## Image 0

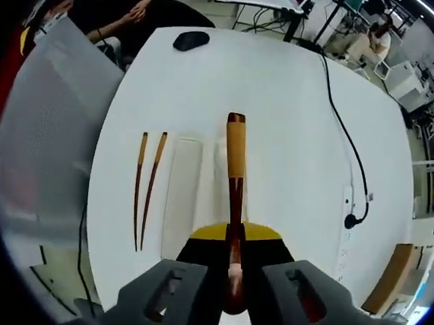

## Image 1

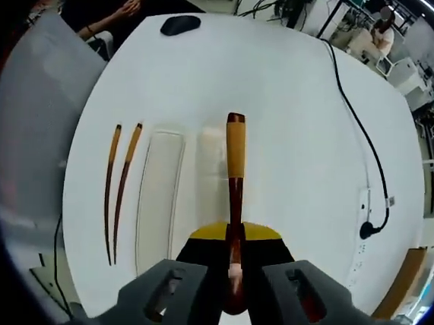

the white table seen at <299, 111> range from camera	24.2 centimeters
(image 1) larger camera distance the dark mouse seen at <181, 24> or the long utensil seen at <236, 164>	the dark mouse
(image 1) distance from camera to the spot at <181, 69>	25.4 centimeters
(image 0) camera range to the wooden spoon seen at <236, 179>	12.3 centimeters
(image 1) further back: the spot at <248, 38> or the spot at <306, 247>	the spot at <248, 38>
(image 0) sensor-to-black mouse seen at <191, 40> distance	32.5 centimeters
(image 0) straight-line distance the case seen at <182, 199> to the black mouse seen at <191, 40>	38.1 centimeters
